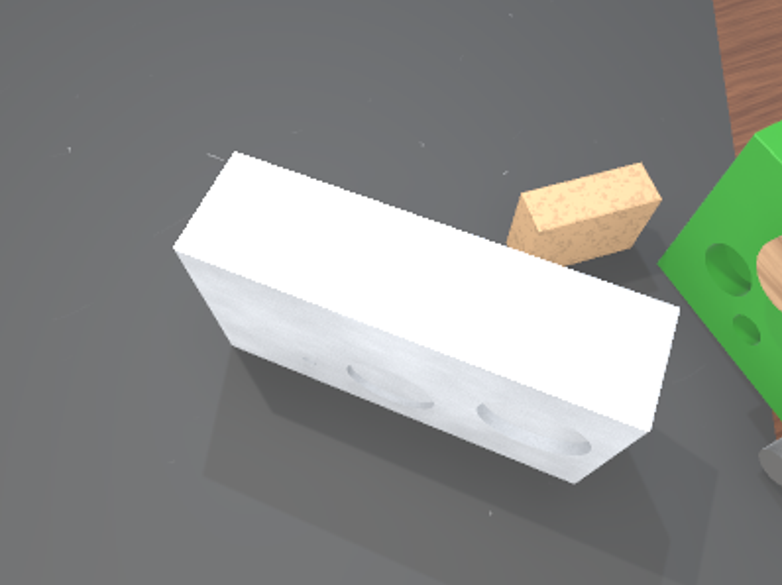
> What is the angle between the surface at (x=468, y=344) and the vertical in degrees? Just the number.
90
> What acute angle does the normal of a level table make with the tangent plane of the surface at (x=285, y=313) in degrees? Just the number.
0
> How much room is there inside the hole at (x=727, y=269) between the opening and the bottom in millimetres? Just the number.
12
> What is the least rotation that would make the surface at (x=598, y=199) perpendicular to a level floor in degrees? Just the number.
90
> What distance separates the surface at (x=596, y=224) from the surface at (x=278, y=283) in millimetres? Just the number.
156
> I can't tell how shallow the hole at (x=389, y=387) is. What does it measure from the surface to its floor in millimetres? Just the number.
3
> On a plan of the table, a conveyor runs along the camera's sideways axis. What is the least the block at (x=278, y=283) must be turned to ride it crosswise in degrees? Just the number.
67
